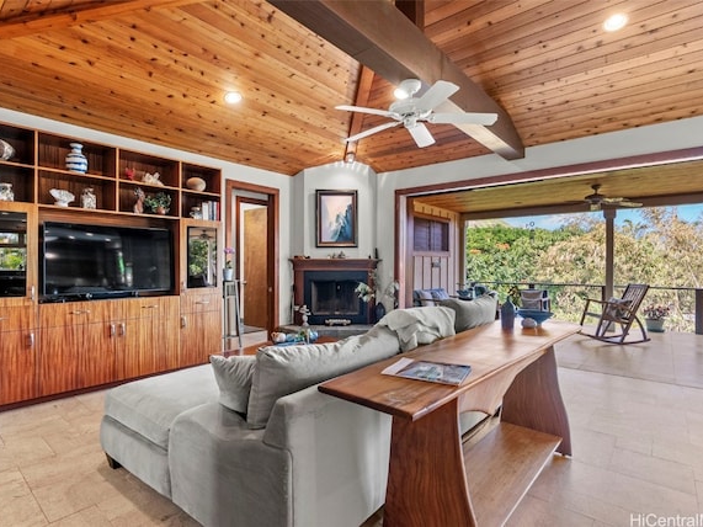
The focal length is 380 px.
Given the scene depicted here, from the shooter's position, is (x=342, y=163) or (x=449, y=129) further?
(x=342, y=163)

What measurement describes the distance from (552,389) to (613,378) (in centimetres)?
211

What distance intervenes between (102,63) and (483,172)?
4213mm

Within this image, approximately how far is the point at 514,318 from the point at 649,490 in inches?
43.7

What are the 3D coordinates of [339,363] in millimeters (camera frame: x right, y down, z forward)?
(-58, 452, 1717)

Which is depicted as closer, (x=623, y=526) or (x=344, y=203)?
(x=623, y=526)

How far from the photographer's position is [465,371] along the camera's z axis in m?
1.55

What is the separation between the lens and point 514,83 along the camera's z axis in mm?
3771

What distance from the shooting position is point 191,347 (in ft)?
13.7

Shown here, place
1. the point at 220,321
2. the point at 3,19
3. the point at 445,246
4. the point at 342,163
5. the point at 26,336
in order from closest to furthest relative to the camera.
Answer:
the point at 3,19 < the point at 26,336 < the point at 220,321 < the point at 342,163 < the point at 445,246

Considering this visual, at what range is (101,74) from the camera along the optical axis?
312 cm

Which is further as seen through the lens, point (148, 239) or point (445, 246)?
point (445, 246)

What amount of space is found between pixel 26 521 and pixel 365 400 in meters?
1.82

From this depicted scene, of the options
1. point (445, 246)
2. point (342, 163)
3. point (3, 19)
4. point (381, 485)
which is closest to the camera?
point (381, 485)

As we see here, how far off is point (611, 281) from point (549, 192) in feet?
7.16

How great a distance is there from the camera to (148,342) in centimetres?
379

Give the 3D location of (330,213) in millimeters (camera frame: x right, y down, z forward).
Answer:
(-324, -750, 5730)

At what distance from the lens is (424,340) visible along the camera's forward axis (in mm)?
2158

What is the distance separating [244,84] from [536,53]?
267 cm

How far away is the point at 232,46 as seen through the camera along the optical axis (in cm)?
321

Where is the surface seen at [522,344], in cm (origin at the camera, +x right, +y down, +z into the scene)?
(92, 43, 209)

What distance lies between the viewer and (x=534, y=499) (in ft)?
6.62

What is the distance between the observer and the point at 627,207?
7.04 meters
